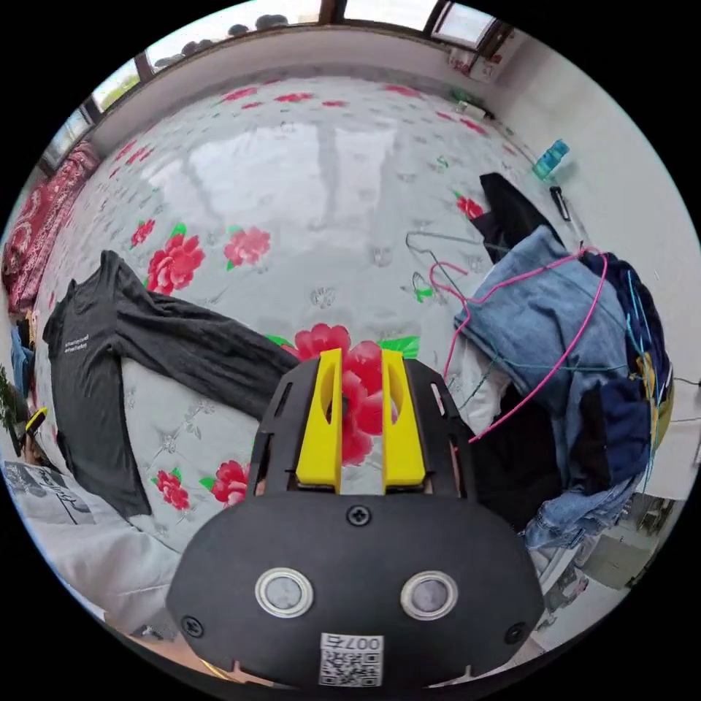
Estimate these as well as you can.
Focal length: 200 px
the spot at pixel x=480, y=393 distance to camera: 27.2 centimeters.
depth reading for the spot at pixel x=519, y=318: 20.8 centimeters.
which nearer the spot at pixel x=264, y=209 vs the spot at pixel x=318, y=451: The spot at pixel x=318, y=451.
